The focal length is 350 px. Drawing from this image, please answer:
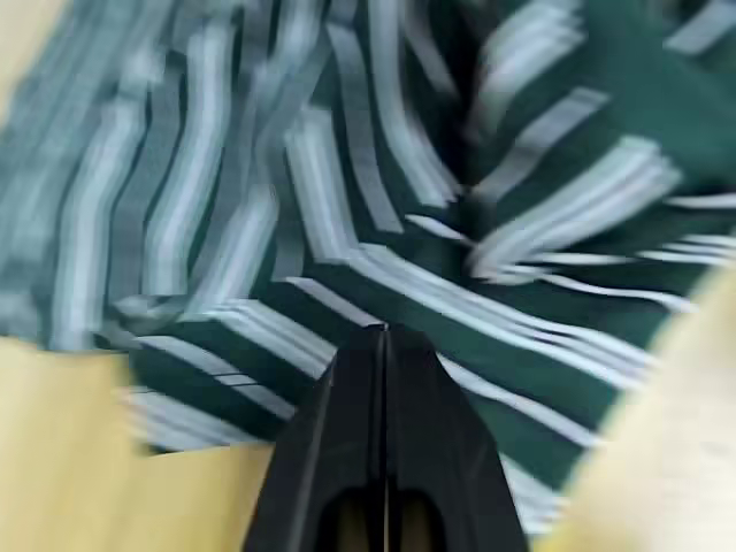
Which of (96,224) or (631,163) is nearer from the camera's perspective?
(631,163)

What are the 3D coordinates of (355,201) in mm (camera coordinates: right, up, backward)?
(-8, 41, -148)

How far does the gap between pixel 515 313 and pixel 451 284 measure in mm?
24

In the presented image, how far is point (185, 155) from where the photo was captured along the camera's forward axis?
0.611ft

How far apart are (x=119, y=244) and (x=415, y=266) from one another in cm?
15.8

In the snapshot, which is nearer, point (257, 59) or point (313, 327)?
point (313, 327)

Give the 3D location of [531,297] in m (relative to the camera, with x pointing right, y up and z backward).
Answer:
(0.054, 0.000, -0.120)

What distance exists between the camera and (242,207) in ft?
0.54

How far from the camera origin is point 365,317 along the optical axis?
0.431 ft

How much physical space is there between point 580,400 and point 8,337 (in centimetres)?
27.5

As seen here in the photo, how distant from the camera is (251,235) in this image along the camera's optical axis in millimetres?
158

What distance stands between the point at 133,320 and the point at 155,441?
0.06 metres

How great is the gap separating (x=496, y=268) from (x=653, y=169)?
2.25 inches

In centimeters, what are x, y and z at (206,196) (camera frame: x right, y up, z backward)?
(-8.5, 5.1, -17.4)

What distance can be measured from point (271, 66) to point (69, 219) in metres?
0.14

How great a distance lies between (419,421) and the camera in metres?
0.06

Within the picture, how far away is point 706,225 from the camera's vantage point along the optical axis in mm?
109

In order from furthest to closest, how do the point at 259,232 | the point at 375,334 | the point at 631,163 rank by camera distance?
the point at 259,232
the point at 631,163
the point at 375,334

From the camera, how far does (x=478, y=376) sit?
11.4 centimetres

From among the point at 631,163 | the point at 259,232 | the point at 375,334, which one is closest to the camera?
the point at 375,334

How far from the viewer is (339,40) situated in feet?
0.56

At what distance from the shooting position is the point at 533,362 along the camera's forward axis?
11.3 centimetres

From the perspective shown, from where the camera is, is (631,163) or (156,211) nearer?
(631,163)
